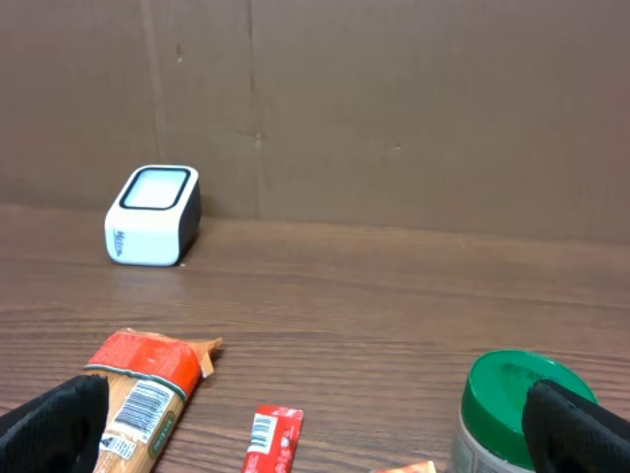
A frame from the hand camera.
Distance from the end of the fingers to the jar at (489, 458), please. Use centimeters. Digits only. 17.5
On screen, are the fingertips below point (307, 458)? nope
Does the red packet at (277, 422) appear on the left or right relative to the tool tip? left
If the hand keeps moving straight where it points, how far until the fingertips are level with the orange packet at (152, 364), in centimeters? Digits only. 18.1
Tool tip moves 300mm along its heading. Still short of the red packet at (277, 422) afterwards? nope
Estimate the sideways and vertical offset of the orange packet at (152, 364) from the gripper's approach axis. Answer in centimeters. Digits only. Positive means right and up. (-12.3, -14.6)
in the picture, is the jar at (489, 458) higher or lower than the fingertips lower
